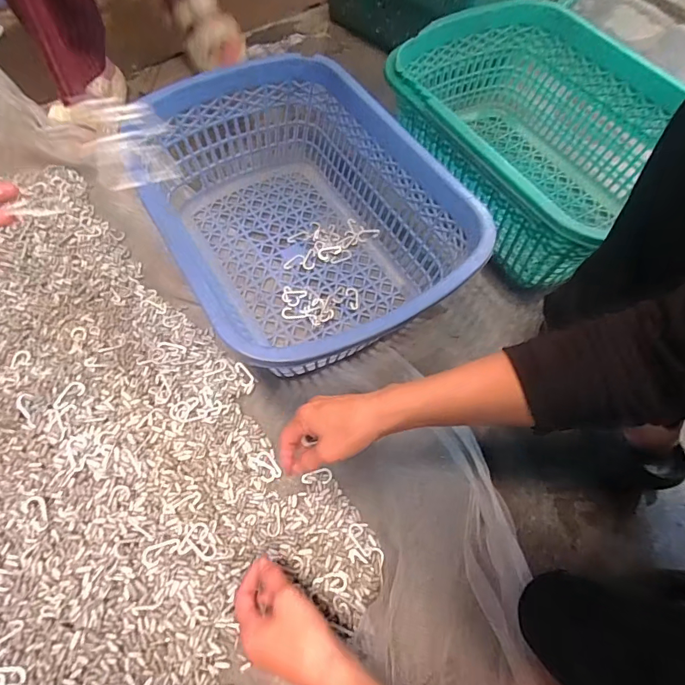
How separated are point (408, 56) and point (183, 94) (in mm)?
341

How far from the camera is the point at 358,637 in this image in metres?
0.425

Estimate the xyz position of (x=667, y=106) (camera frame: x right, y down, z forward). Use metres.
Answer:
(0.454, -0.332, 0.615)

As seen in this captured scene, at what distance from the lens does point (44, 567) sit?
0.379 metres

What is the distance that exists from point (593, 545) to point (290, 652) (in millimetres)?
364

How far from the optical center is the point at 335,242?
0.646 m

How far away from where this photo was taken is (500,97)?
777mm

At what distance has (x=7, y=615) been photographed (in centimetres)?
36.8

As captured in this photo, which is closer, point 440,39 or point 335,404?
point 335,404

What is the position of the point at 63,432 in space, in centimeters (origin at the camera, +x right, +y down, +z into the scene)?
(-29.5, 9.5, 41.2)

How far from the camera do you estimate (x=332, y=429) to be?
361mm

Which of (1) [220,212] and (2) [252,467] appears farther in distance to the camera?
(1) [220,212]

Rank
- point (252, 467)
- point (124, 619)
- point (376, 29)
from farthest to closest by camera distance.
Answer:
point (376, 29) → point (252, 467) → point (124, 619)

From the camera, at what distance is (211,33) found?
70.4cm

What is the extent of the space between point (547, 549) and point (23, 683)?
1.763ft

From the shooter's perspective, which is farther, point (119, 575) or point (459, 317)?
point (459, 317)

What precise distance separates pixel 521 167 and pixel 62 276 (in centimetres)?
76.9

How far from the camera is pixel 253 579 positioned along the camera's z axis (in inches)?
14.83

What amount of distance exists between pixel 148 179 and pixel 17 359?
30.8 centimetres

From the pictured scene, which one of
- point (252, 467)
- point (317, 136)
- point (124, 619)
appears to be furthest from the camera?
point (317, 136)

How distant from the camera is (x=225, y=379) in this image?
0.528 meters

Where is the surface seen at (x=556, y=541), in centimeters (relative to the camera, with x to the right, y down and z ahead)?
(24.1, 22.6, 48.5)

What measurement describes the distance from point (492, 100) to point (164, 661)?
96.1 centimetres
